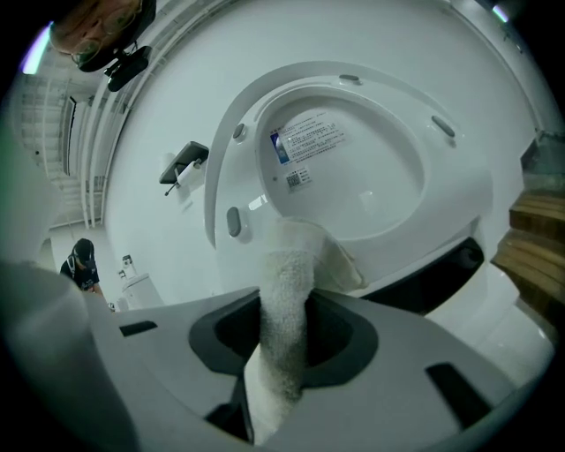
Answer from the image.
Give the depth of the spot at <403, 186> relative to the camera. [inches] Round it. 7
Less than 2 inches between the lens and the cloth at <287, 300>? Nope
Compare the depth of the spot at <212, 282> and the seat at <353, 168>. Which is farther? spot at <212, 282>
